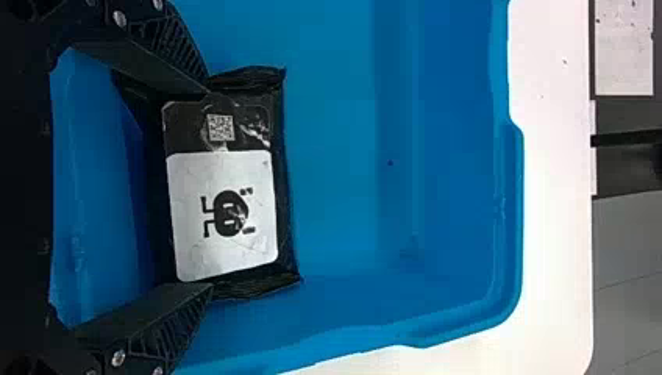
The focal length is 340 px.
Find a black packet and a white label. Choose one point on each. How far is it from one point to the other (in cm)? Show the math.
Black packet: pixel (222, 130), depth ≈ 17.7 cm
White label: pixel (219, 182), depth ≈ 17.7 cm
Gap in the image plane ≈ 2.7 cm
Depth gap = 17.7 - 17.7 = 0.0 cm
Straight-line distance = √(gap in the image plane² + depth gap²) = √(2.7² + 0.0²) = 2.7 cm
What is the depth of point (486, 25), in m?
0.204
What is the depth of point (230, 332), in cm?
17.4
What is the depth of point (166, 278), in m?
0.176
